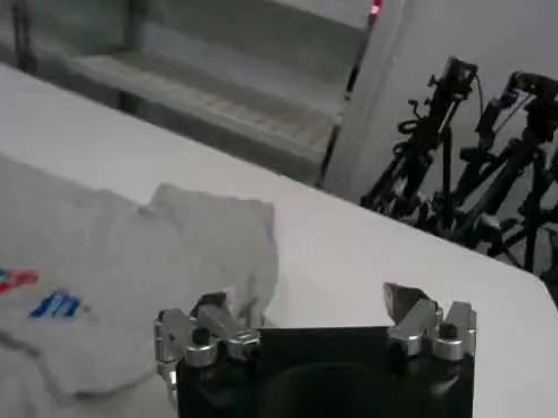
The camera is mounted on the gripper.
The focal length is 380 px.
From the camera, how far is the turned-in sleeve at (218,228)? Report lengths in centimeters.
51.3 centimeters
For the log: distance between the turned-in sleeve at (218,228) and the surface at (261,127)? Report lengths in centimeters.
64.5 centimeters
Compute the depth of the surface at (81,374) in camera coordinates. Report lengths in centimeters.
30.2 centimeters
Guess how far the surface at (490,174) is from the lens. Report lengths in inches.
42.2 inches
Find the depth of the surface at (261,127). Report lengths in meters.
1.102 meters
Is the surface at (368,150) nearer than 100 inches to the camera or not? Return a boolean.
True
